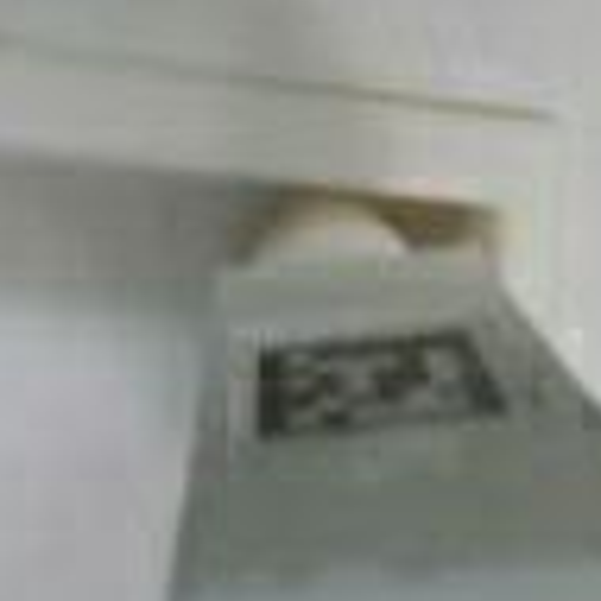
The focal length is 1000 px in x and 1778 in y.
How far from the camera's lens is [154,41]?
0.117m

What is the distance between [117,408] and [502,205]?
0.058 meters

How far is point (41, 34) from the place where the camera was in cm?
11.6

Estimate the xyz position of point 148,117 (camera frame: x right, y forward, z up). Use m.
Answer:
(-0.018, 0.118, 0.012)

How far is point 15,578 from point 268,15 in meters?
0.063

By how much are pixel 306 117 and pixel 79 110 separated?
0.027m

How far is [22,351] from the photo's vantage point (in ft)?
0.472

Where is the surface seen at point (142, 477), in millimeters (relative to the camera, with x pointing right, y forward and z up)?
(-23, 146, -14)

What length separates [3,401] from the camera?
0.144 meters

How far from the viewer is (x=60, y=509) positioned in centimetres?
14.6

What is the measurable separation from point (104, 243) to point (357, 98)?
1.68 inches

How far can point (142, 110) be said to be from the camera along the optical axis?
0.386 feet

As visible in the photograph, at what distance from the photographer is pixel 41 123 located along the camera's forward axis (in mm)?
117

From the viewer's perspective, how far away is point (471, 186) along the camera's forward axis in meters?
0.121

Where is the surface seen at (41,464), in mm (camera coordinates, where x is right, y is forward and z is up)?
(-37, 145, -13)

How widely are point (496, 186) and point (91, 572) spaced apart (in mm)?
67

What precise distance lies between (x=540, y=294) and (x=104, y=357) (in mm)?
62

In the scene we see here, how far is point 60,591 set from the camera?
5.78 inches
